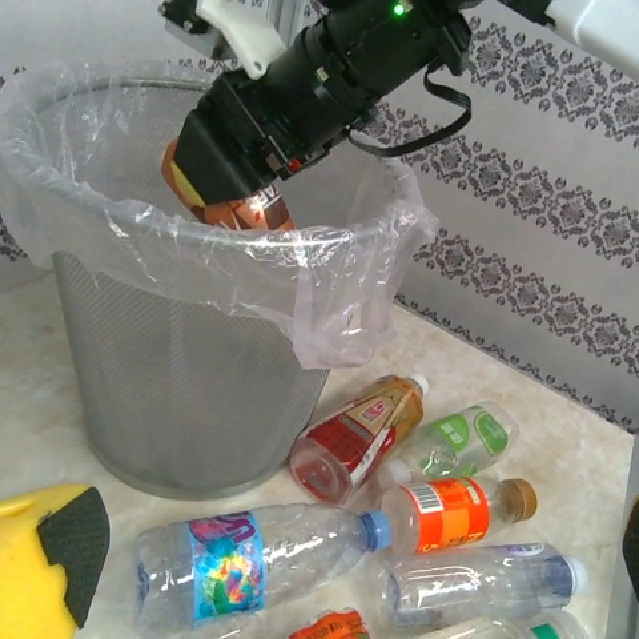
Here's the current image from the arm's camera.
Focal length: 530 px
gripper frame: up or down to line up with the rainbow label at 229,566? For pointing at the rainbow label at 229,566, the required vertical shift in the tool frame is down.
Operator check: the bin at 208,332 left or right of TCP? To bring the tool in line with the bin at 208,332, nudge it left.
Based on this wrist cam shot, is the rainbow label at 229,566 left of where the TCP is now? yep
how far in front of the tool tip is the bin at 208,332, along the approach Looking down the gripper's axis, the fingertips are behind the bin at 208,332 by 21.9cm.
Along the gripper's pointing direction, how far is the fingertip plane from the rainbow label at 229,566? The axial distance from the jaws to the rainbow label at 229,566 is 17.2cm.
